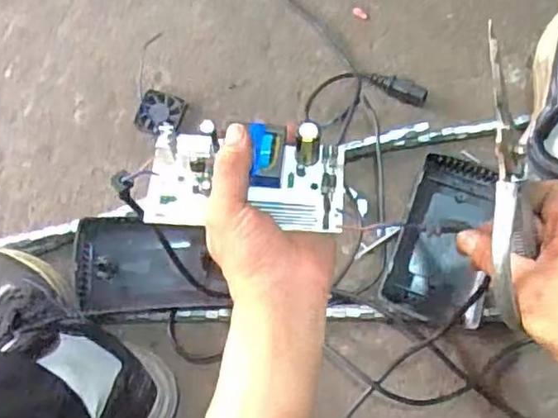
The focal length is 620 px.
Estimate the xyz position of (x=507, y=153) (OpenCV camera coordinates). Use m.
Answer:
(0.139, -0.034, 0.371)

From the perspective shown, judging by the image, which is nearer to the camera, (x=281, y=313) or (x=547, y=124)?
(x=281, y=313)

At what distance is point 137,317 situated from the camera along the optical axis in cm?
66.0

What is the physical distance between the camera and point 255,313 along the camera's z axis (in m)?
0.38

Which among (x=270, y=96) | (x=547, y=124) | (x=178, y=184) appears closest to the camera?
(x=178, y=184)

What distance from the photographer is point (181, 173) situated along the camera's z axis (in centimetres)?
45.3

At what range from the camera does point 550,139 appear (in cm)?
60.0

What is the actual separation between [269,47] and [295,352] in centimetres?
47.4

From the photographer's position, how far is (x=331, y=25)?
75.3 centimetres

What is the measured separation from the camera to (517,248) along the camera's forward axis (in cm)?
40.0

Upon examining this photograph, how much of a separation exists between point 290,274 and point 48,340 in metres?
0.26

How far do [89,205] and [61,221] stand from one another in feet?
0.12

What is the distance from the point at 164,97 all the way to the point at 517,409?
0.51 m

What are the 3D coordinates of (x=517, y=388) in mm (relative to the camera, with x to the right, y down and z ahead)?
(241, 181, 617)

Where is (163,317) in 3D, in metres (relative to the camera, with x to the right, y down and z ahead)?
(-0.122, 0.115, 0.664)

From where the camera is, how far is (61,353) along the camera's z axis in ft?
1.79

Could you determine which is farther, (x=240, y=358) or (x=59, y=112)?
(x=59, y=112)

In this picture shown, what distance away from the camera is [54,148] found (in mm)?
734

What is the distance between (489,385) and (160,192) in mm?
396

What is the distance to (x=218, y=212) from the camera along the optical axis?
388mm

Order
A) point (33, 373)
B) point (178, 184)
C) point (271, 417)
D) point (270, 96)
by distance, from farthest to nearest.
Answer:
1. point (270, 96)
2. point (33, 373)
3. point (178, 184)
4. point (271, 417)

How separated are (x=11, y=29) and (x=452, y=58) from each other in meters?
0.54

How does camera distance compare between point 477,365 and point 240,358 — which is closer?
point 240,358
